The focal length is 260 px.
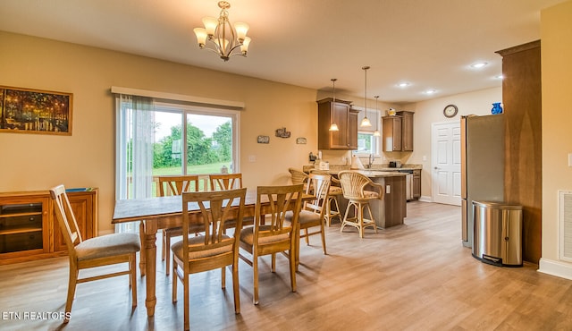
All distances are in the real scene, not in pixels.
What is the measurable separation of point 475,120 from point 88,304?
4.37 m

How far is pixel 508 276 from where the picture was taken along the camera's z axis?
2.52 m

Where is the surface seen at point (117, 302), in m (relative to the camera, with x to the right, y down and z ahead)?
(-1.33, 1.08, 2.07)

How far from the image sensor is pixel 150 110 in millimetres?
3812

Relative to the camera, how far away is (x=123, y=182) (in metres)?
3.63

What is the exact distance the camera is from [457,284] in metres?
2.37

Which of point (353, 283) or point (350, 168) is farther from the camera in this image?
point (350, 168)

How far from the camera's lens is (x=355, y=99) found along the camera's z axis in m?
6.41

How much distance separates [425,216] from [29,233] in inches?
235

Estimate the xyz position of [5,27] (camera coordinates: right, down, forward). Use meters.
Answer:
(-3.16, -1.56, 2.96)

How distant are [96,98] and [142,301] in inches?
111

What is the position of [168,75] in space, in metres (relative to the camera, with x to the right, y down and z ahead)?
(-1.79, -1.37, 4.00)

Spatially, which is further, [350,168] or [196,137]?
[350,168]

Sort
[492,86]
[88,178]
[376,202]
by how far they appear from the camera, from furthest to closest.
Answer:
1. [492,86]
2. [376,202]
3. [88,178]

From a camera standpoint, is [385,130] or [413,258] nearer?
[413,258]

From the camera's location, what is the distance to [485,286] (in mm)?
2320

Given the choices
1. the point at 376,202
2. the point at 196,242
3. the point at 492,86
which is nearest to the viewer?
the point at 196,242

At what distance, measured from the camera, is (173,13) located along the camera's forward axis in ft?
8.75

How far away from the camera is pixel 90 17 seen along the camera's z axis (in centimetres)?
275

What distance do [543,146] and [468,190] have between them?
0.94 meters

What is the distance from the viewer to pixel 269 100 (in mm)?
5020

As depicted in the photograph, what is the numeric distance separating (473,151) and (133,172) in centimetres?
449

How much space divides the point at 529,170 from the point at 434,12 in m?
1.95
